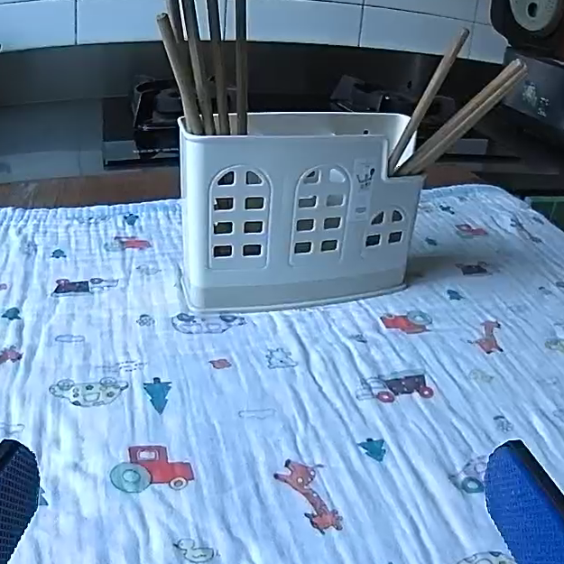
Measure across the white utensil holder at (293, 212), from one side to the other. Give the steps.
Actual size ≈ 15.6 cm
Edges: (300, 113), (305, 305)
Size in the image = √((305 − 300)² + (305 − 113)²) = 192 px
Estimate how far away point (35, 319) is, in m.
0.415
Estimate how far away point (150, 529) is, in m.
0.263
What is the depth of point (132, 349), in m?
0.391
